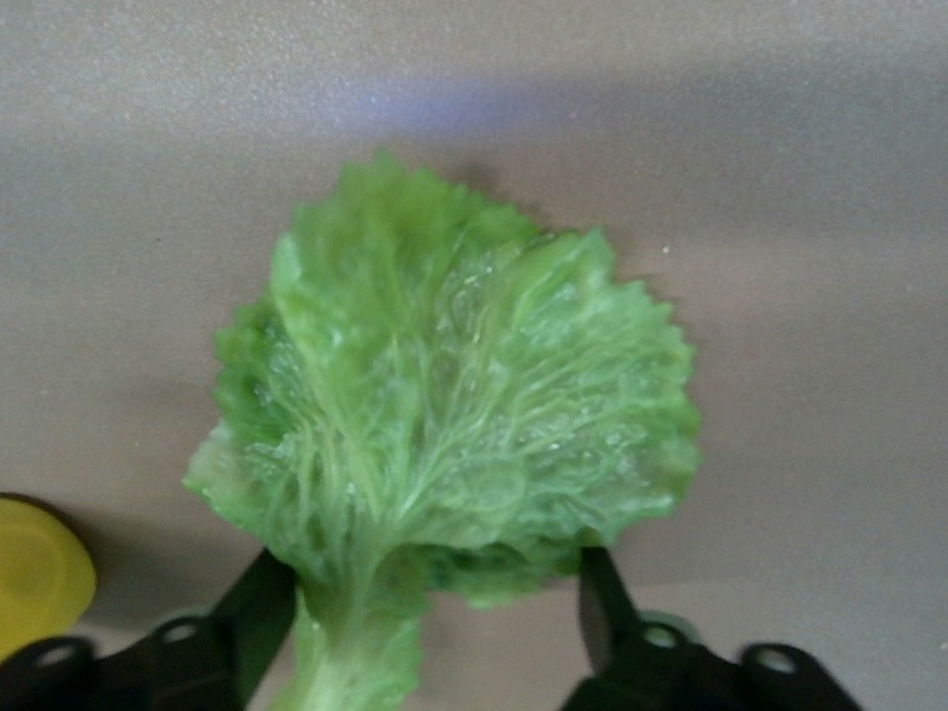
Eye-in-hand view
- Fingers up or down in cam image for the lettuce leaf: up
